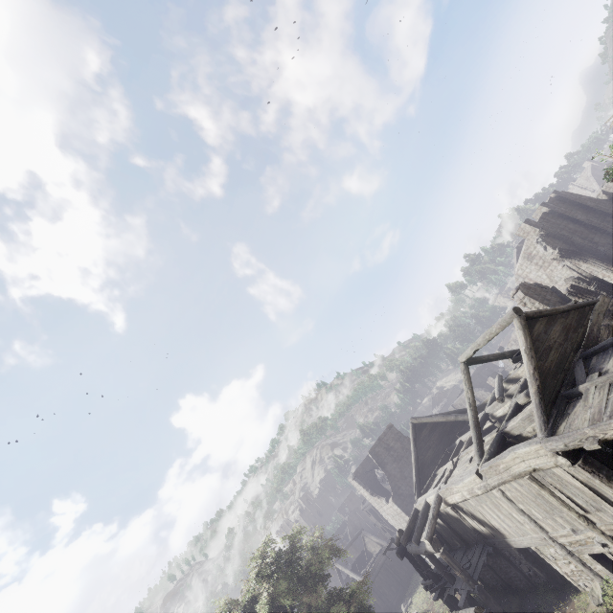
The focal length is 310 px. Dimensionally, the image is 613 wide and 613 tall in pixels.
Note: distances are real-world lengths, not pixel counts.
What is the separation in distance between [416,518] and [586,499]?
12723 mm

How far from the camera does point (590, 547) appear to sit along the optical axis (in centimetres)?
1063

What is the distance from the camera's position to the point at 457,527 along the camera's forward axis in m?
17.3

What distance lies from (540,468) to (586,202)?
35.1m

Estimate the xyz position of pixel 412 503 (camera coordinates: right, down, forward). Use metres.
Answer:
(9.74, 18.12, 28.22)

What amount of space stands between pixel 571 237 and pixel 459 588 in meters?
28.7

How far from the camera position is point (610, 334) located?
41.1ft

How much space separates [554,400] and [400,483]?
2285cm

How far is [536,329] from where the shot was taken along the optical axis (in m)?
12.8

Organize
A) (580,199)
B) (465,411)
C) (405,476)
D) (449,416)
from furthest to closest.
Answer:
(580,199)
(405,476)
(465,411)
(449,416)

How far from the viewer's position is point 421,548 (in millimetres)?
16828

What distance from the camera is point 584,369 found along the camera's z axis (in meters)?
10.9

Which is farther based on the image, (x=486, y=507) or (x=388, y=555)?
(x=388, y=555)

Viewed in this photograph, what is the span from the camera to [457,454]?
20188 millimetres

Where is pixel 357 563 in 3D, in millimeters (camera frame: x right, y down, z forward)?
(6531, 32776, 39062)

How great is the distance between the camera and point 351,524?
68.4 meters

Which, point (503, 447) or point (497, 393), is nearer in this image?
point (503, 447)

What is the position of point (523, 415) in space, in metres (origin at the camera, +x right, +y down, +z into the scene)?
(9.08, 4.55, 12.83)

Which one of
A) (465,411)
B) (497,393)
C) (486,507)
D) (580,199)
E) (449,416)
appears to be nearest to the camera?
(486,507)

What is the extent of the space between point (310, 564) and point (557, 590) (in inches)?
563

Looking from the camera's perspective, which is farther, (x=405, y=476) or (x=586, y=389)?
(x=405, y=476)

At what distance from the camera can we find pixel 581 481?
957cm

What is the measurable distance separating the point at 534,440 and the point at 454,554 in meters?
13.5
